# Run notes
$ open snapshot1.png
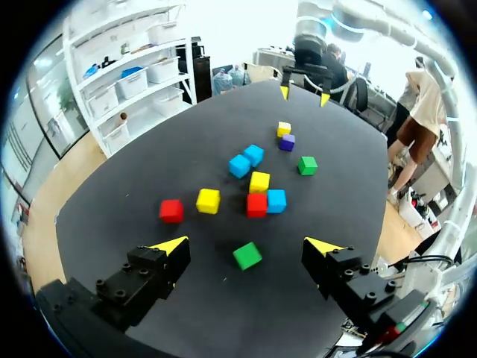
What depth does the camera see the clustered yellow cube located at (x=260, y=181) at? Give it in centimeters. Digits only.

28.1

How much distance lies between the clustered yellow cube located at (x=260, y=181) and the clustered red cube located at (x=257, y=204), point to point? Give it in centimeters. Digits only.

4.7

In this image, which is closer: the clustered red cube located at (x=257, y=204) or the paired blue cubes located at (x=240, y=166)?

clustered red cube

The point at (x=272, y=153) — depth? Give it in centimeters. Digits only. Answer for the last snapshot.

36.6

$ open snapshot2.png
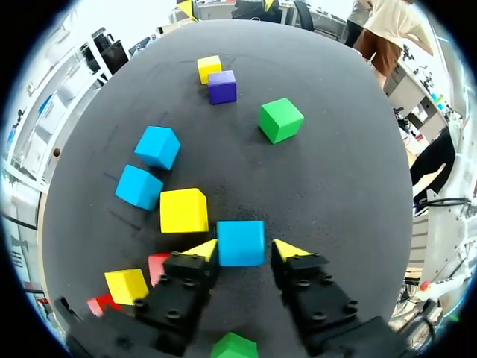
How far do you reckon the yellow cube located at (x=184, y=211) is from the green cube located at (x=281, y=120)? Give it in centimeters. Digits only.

10.8

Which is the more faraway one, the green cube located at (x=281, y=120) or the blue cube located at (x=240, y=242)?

green cube

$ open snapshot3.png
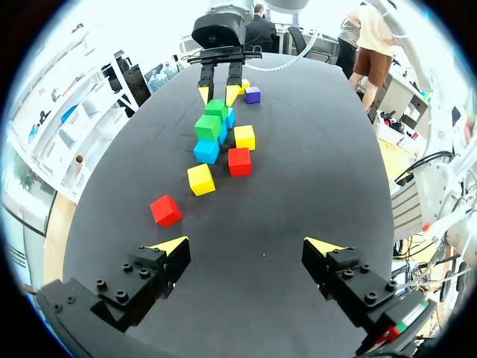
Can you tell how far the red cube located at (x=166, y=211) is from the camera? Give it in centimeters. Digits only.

18.6

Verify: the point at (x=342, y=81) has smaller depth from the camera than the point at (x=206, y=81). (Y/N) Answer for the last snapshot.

N

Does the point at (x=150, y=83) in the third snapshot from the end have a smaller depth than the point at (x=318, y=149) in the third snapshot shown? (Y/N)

N

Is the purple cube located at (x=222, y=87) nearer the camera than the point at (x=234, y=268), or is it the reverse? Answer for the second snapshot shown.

point at (x=234, y=268)

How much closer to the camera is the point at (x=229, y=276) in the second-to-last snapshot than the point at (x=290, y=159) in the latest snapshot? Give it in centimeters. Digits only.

13.4

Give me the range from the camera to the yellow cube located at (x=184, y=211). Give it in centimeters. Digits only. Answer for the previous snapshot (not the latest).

10.2

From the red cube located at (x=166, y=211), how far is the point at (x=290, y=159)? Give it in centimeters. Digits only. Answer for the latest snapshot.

20.3

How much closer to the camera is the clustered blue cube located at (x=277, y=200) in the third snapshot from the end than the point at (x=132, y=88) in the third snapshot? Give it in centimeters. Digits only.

102.4

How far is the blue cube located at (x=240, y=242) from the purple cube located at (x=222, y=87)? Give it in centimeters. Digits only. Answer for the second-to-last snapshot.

15.3

